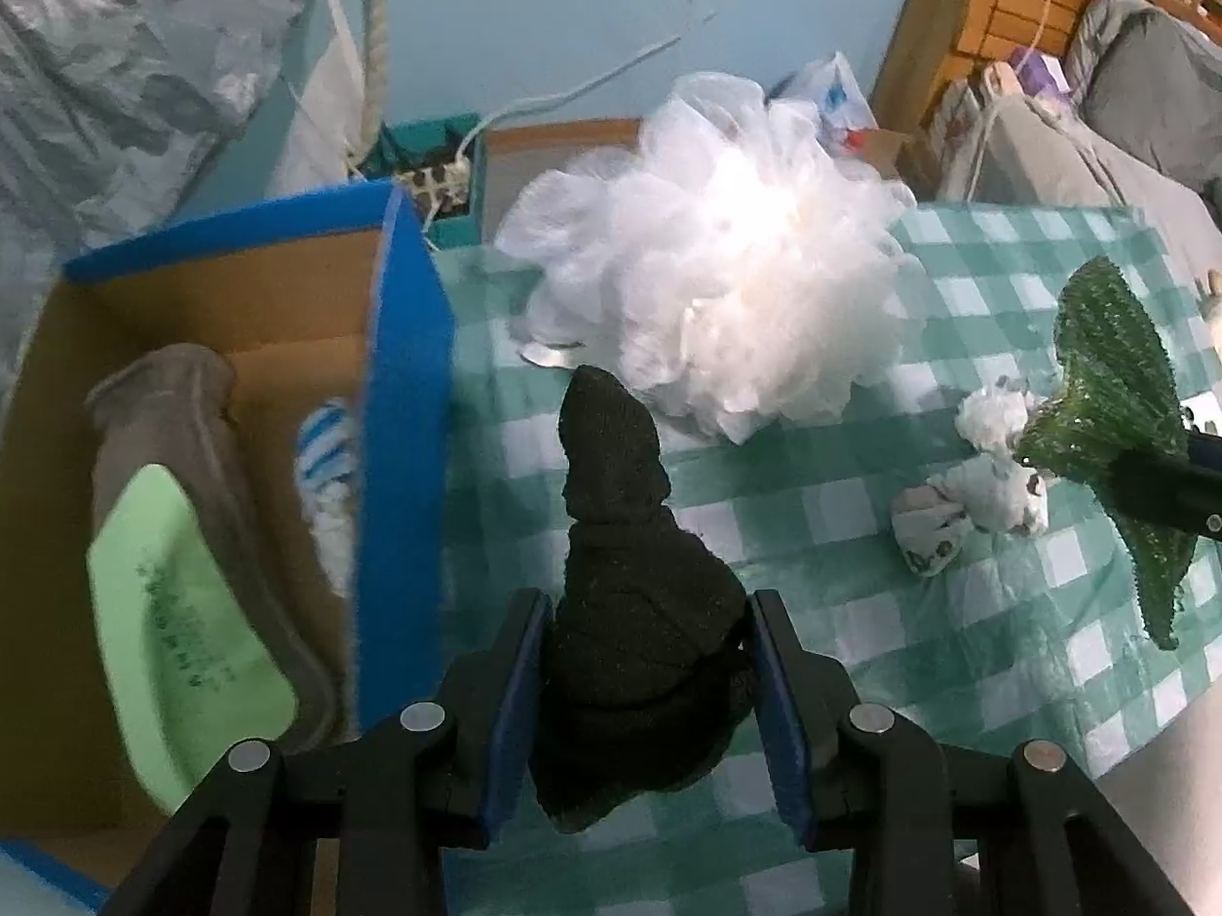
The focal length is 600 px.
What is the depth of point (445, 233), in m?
1.06
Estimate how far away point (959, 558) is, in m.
0.27
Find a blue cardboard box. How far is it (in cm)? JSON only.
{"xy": [402, 416], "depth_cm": 20.9}
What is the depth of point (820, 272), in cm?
20.8
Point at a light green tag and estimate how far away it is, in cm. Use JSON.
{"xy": [178, 601], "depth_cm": 18.7}
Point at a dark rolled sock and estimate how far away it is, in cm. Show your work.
Pixel: (632, 572)
Endpoints: (561, 597), (747, 612)
Size in the image = √((747 − 561)² + (612 − 597)²) = 187 px
Actual size ≈ 3.5 cm
Distance from the camera = focal length × actual size ÷ size in the image = 600 × 3.5 ÷ 187 = 11.2 cm
